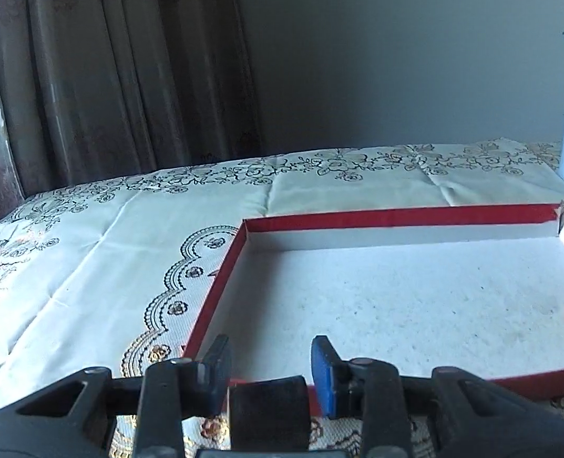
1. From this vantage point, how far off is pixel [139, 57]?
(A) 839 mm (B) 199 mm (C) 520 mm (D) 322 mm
A
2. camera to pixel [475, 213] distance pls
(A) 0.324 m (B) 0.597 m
A
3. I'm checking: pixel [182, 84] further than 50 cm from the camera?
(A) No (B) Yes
B
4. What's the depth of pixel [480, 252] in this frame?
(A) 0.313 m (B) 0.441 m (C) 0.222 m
A
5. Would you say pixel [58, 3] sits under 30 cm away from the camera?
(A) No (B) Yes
A
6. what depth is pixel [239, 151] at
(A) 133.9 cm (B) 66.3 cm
A
